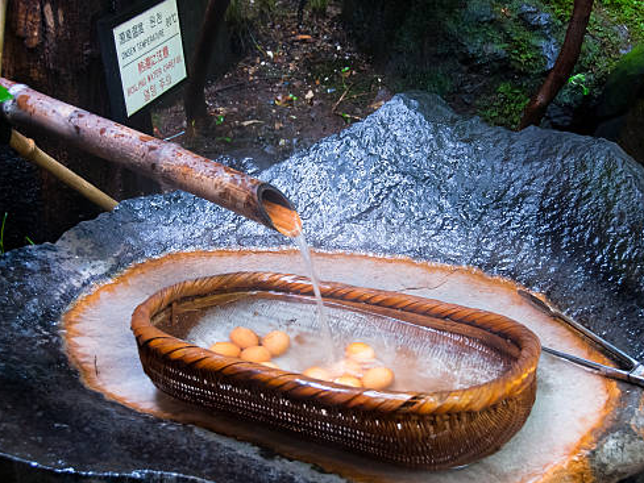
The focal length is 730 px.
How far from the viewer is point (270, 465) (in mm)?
1666

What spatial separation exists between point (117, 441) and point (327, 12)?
179 inches

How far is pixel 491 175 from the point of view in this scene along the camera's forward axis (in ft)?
9.16

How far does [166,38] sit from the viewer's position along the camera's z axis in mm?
3058

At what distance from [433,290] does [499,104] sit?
2.52 metres

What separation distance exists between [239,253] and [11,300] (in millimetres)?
806

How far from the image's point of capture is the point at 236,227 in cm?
280

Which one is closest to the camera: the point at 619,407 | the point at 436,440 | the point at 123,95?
the point at 436,440

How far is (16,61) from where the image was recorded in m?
2.91

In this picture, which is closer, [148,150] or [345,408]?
[345,408]

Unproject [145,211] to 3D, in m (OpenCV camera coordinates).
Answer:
(-0.68, -0.12, 2.80)

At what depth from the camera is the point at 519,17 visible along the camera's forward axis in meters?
4.70

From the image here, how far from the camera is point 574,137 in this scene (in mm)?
2791

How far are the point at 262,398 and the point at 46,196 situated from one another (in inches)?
74.9

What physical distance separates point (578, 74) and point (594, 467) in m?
3.34

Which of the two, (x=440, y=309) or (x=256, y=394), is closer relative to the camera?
(x=256, y=394)

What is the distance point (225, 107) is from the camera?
5.08 meters

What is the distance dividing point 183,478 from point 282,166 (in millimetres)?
1625

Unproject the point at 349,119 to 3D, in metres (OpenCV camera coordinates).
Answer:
(0.19, -0.83, 4.94)

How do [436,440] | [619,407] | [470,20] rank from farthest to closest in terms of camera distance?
[470,20] > [619,407] > [436,440]

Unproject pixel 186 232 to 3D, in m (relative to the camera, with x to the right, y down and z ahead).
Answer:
(-0.52, -0.03, 2.77)

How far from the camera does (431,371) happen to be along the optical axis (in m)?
2.00
